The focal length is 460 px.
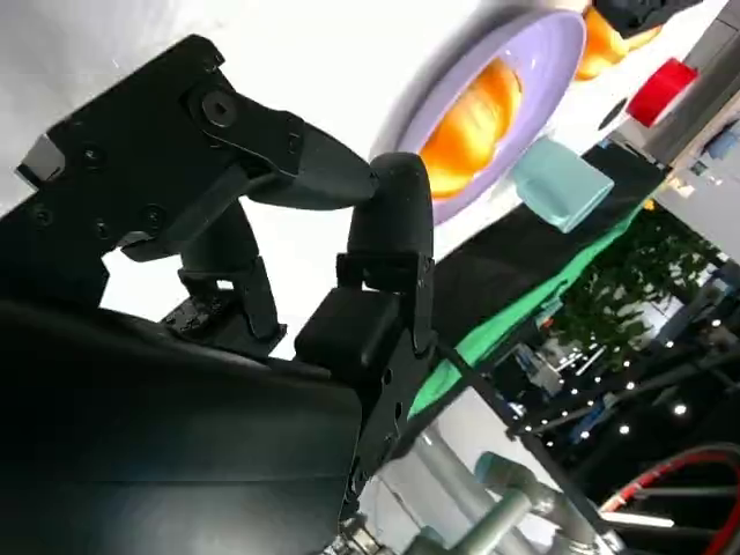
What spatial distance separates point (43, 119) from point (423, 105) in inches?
7.98

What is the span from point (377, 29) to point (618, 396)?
6.206 metres

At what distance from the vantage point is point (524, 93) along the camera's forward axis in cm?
38.1

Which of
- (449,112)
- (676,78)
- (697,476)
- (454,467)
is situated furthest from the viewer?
(697,476)

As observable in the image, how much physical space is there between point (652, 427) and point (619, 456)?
1.710 feet

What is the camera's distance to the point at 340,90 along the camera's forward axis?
23.7cm

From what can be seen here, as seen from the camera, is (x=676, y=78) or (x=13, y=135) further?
(x=676, y=78)

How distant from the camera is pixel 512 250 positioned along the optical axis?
1038 mm

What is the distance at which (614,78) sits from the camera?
1.827ft

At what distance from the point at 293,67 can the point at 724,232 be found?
2742 mm

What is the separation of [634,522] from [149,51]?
602.2 cm

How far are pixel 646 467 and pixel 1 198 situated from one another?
6.422 m

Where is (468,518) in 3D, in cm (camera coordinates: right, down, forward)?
(34.8, 83.8, 159.2)

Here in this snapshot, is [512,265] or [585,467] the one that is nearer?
[512,265]

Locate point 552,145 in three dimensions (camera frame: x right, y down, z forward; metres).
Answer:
(0.210, -0.158, 0.521)

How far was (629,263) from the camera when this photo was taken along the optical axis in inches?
149.03

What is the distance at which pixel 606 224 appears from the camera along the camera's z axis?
1.020 m

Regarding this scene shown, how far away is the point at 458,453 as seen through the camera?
1.663m

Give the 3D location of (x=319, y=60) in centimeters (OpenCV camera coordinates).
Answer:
(-2.4, -10.4, 21.2)

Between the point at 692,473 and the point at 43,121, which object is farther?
the point at 692,473

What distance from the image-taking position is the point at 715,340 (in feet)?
15.770

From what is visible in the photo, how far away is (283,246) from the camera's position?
317 millimetres

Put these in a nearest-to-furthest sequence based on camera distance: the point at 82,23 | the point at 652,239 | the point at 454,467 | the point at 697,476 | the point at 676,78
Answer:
the point at 82,23
the point at 676,78
the point at 454,467
the point at 652,239
the point at 697,476
